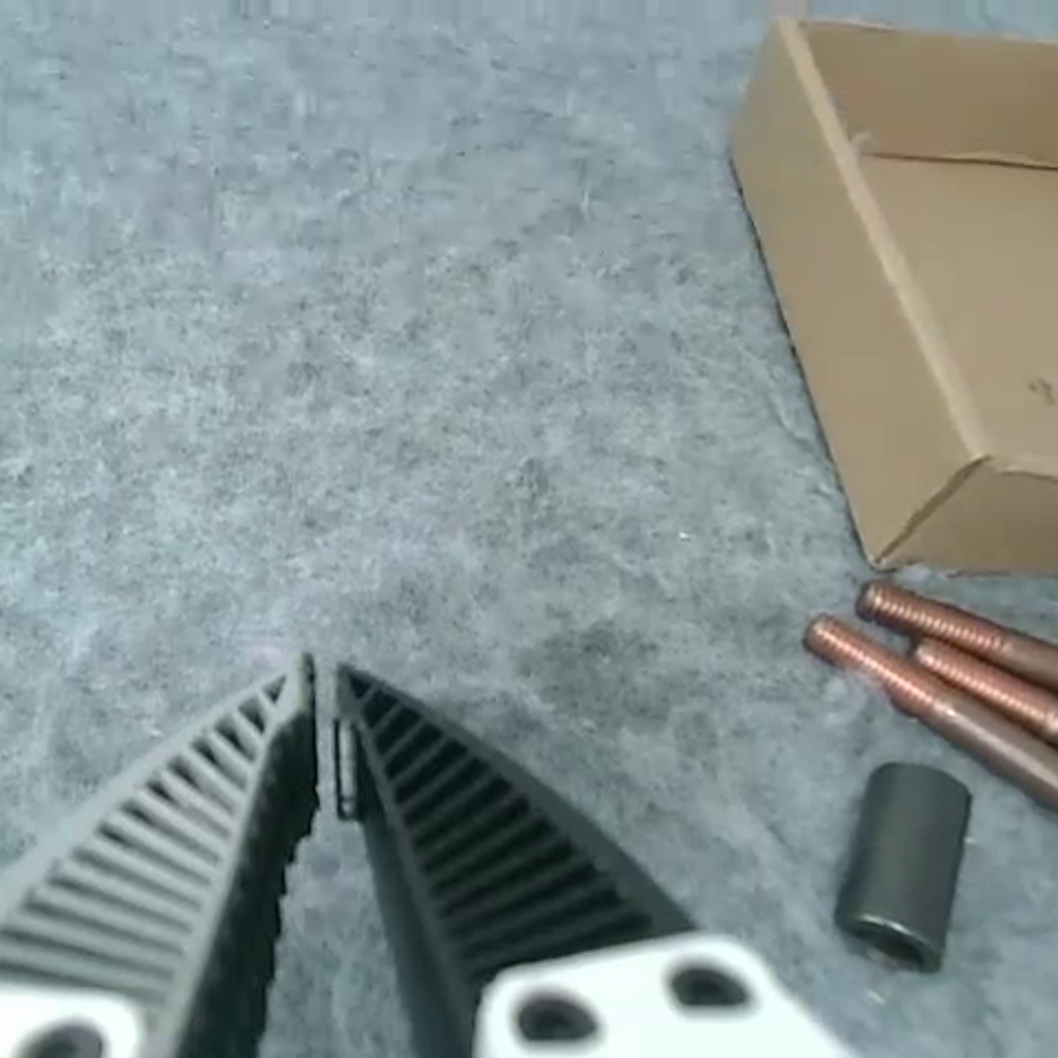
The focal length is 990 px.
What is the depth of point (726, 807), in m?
0.190
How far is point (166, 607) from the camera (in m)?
0.192
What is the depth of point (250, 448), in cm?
21.3
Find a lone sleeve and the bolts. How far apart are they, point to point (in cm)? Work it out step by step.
Lone sleeve: at (902, 860), depth: about 17.5 cm
Bolts: at (977, 682), depth: about 20.4 cm
Difference across the image: about 4.0 cm
Depth difference = 20.4 - 17.5 = 2.9 cm
Straight-line distance = sqrt(difference across the image^2 + depth difference^2) = sqrt(4.0^2 + 2.9^2) = 4.9 cm
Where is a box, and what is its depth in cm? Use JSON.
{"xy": [867, 309], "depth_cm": 22.6}
